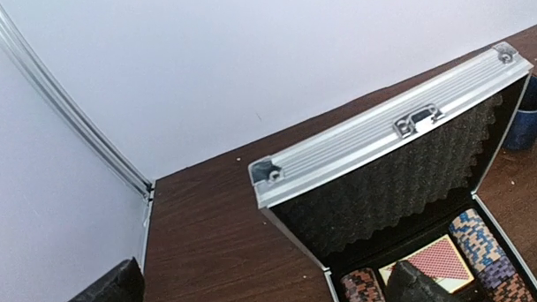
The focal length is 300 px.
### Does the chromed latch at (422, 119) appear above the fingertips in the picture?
yes

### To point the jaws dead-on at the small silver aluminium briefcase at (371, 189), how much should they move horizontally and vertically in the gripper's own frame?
right: 8.3 centimeters, down: 4.7 centimeters

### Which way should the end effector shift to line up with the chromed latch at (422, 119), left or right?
right

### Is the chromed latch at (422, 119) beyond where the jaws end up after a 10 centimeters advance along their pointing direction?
no

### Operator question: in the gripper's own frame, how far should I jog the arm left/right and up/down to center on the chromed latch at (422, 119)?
right: 8.8 centimeters, up: 2.9 centimeters

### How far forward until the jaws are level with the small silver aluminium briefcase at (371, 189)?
11.8 centimeters

